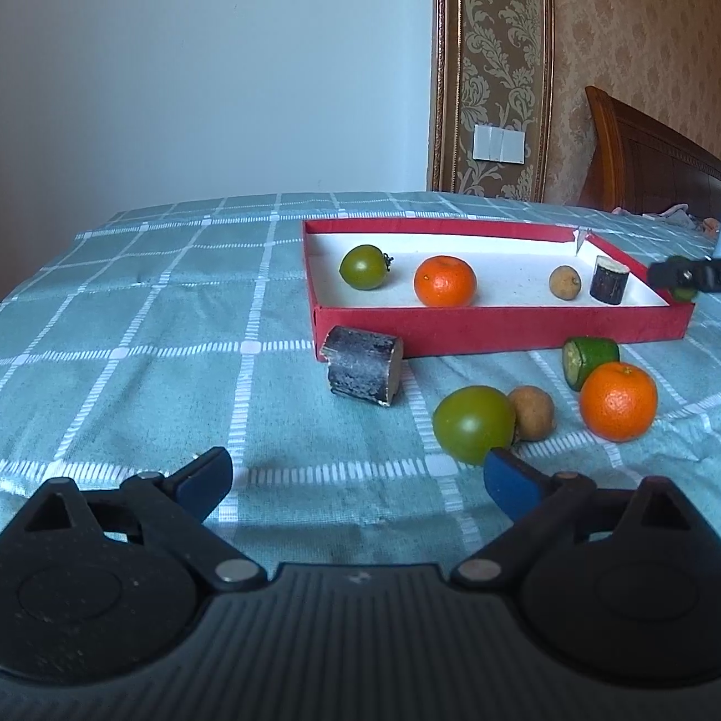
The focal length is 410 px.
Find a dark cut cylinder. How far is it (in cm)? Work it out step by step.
Location: (363, 361)
Opposite edges: (354, 398), (367, 331)
Size in the image = √((367 − 354)² + (398 − 331)²) = 68 px
Real size ≈ 3.3 cm
Distance = focal length × real size / size in the image = 410 × 3.3 / 68 = 19.9 cm
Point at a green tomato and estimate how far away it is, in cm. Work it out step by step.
Location: (474, 421)
Opposite edges: (440, 446), (509, 400)
Size in the image = √((509 − 440)² + (446 − 400)²) = 83 px
Real size ≈ 3.4 cm
Distance = focal length × real size / size in the image = 410 × 3.4 / 83 = 16.8 cm
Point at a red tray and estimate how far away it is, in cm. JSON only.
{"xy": [514, 311], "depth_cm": 23.0}
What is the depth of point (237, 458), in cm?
17.3
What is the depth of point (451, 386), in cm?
22.3
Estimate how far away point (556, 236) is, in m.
0.414
